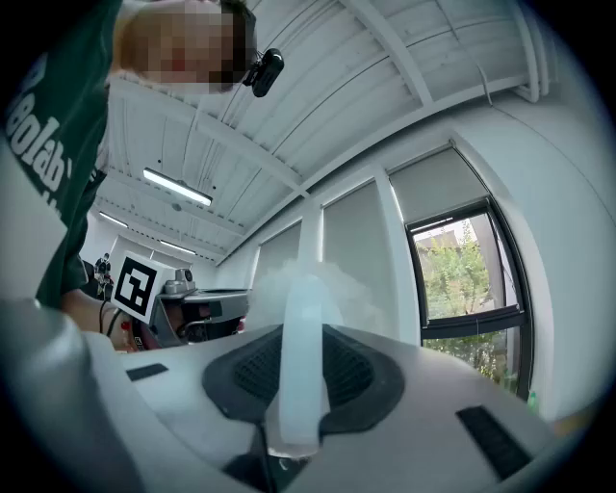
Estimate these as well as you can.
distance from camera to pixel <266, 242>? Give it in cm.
roughly 280 centimetres
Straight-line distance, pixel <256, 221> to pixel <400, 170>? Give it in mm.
roughly 2372 millimetres
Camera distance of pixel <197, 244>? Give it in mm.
roughly 3622 millimetres
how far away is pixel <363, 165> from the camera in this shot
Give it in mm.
roughly 1294 millimetres
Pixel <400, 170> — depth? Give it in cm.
roughly 116 centimetres
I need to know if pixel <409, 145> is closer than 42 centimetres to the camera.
nope
